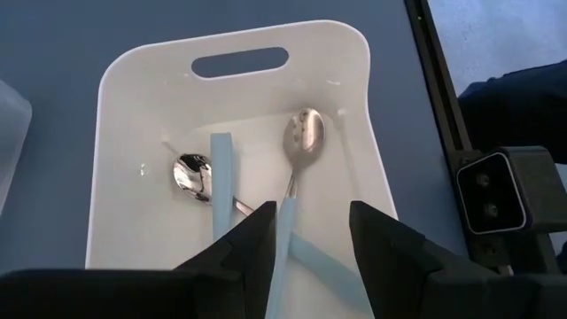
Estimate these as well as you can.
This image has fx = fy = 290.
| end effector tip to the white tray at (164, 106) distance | 13 cm |
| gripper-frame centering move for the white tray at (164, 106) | 9 cm to the left, 3 cm up |
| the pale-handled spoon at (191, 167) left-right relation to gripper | left |
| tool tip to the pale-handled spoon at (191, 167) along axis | 9 cm |
